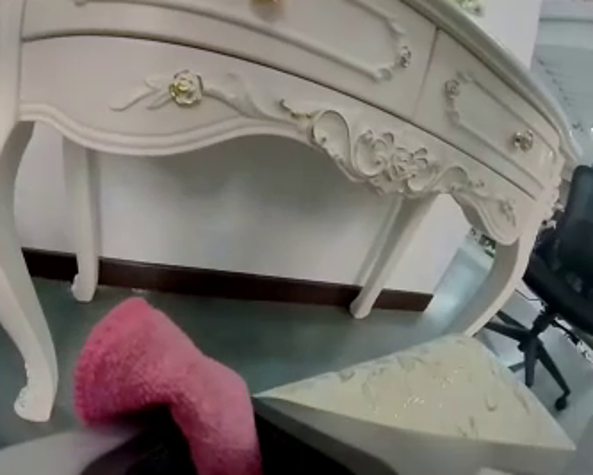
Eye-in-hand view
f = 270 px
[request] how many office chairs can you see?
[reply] There is one office chair in view.
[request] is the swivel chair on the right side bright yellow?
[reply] No, it's black.
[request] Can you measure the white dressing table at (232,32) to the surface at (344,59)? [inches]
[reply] 4.4 inches.
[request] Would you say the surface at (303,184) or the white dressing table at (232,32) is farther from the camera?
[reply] The surface at (303,184).
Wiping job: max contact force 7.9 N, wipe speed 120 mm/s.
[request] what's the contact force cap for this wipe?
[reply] 7.9 N
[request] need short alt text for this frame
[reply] A pink cloth in front of an ornate white table with carved drawers and curved legs.
